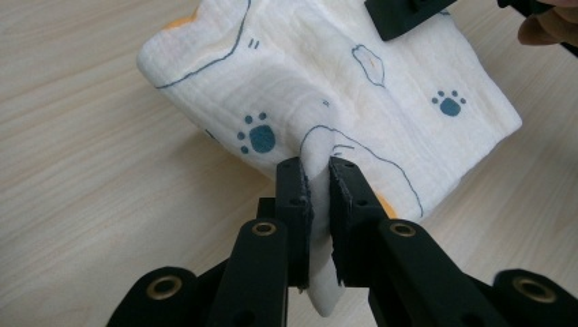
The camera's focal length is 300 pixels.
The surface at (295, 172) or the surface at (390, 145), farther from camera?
surface at (390, 145)
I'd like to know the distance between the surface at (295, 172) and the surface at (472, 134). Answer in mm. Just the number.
99
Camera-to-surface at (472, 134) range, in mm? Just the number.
139
